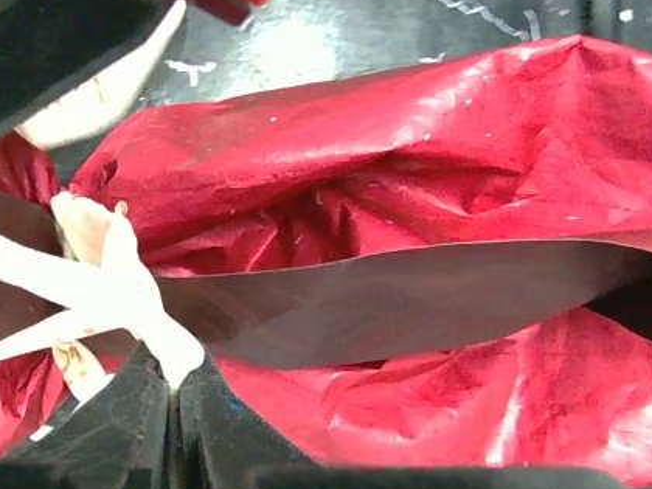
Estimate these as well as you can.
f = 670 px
Roughly how far is the spot at pixel (205,218) from the spot at pixel (617,156) in the actual scene (mm)?
112 mm.
What distance is there between the spot at pixel (273,183) and the spot at pixel (426,8) (mm)?
115 mm.
how much behind the spot at pixel (157,315) is the spot at pixel (273,183)
I need it in mm.
48 mm.
What's the as-the-crow-flies distance from the spot at pixel (579,152) to the spot at pixel (3,404) (mm)?
177 mm.
Distance of the spot at pixel (3,404) from the lens (mm)?
178 mm.
